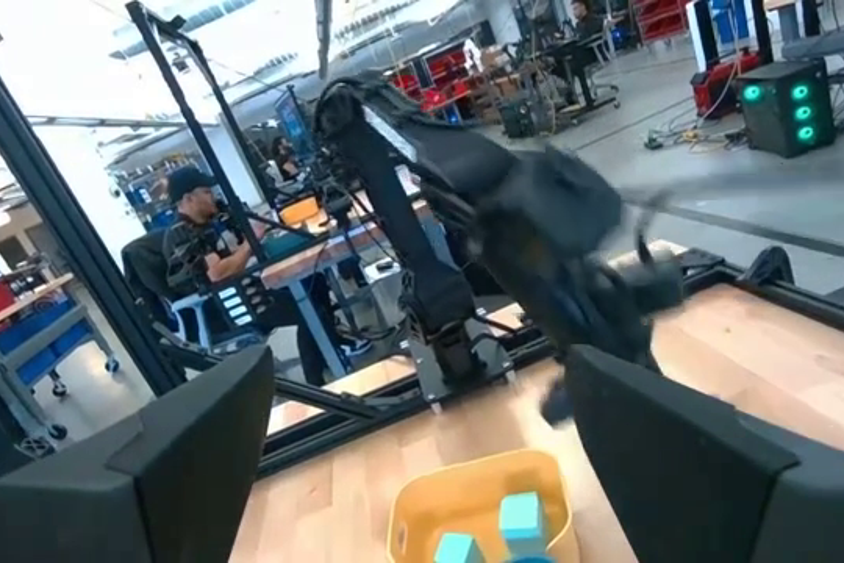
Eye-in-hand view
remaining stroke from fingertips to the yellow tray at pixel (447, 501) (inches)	10.5
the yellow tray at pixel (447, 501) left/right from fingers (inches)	right: 2.0
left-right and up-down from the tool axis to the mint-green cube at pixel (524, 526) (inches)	right: 3.9 and down: 10.0
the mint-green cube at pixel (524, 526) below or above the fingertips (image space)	below
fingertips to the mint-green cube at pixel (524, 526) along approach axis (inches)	7.7
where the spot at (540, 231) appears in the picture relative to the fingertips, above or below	above
